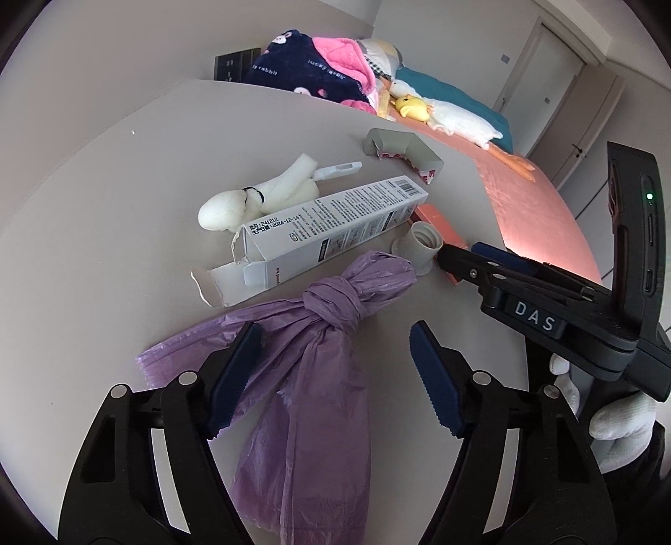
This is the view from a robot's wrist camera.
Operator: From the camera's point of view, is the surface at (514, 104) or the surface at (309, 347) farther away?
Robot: the surface at (514, 104)
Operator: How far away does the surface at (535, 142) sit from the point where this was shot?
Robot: 2605 millimetres
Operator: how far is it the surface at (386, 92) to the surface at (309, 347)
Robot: 1632 millimetres
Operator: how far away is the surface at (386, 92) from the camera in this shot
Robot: 1281 millimetres
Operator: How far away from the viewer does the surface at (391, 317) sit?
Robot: 149 millimetres
